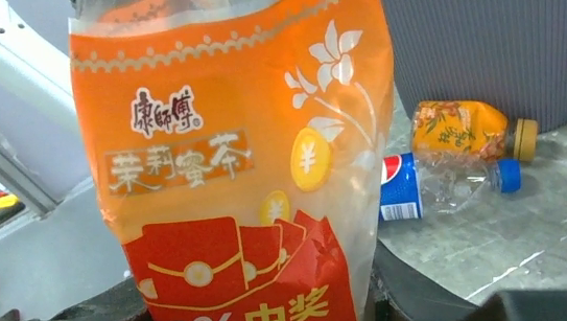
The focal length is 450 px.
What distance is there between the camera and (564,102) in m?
0.424

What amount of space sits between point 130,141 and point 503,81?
427 millimetres

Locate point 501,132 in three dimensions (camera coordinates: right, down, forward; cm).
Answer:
(20.8, -2.7, 42.0)

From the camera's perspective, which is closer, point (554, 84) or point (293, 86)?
point (293, 86)

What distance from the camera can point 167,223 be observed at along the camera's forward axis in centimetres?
6.9

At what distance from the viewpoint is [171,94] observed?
0.066 meters

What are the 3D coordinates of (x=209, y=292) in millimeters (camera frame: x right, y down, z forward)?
(-12, 21, 72)

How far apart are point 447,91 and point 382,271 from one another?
0.407 metres

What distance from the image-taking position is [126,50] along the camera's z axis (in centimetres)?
6.6

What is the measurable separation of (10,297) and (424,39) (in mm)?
615

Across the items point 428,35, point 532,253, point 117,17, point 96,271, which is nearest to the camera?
point 117,17

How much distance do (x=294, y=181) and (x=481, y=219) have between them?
1.271 feet

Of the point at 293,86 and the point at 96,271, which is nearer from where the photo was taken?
the point at 293,86

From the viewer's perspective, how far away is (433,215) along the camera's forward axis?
42.8 cm

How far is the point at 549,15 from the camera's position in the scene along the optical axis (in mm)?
363

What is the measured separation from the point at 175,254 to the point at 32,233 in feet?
2.484

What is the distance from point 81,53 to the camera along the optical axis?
0.218 feet

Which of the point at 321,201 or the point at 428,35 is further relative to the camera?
the point at 428,35

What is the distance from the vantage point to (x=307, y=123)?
0.237ft

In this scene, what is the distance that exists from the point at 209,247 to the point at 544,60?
417mm

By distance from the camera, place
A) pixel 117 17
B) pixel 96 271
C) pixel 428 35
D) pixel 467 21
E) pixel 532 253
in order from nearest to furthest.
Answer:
pixel 117 17 < pixel 532 253 < pixel 467 21 < pixel 428 35 < pixel 96 271

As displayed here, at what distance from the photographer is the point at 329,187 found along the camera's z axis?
0.247ft

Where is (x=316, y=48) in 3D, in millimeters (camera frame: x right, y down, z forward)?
(5, -18, 73)
